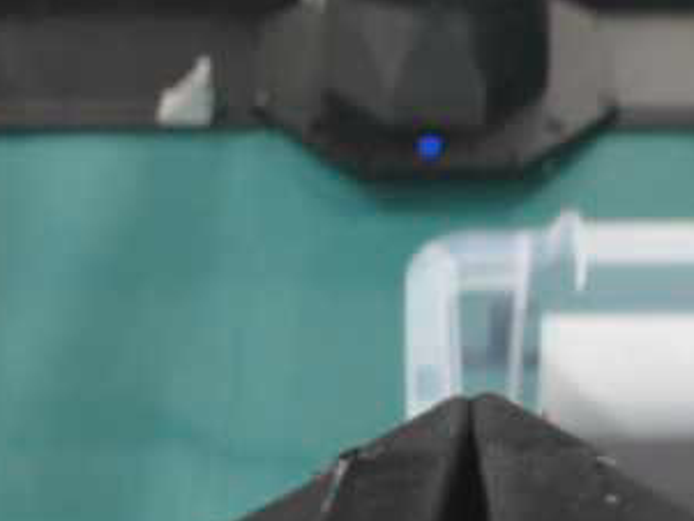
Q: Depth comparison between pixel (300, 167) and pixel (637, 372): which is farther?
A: Looks like pixel (300, 167).
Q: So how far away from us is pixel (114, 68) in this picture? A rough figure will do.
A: That's 36 in.
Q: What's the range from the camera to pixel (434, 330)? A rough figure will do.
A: Approximately 21 in.
